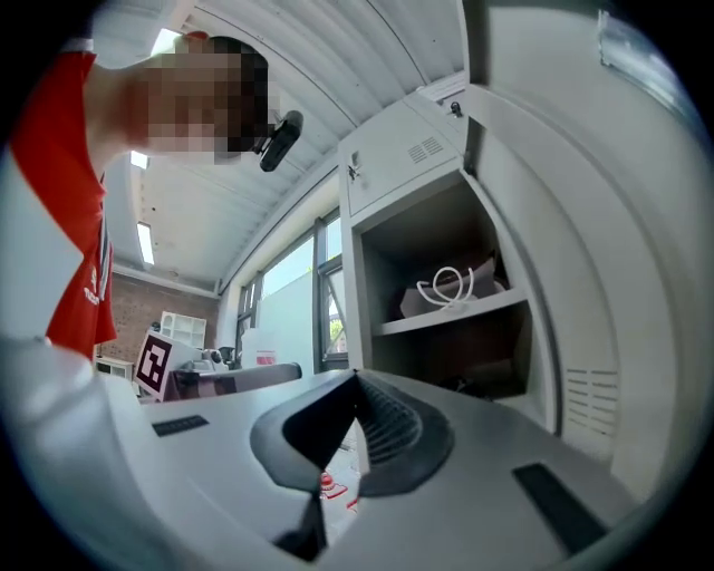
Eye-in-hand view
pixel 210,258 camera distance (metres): 2.66
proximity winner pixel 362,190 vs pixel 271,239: pixel 362,190
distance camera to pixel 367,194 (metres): 0.35
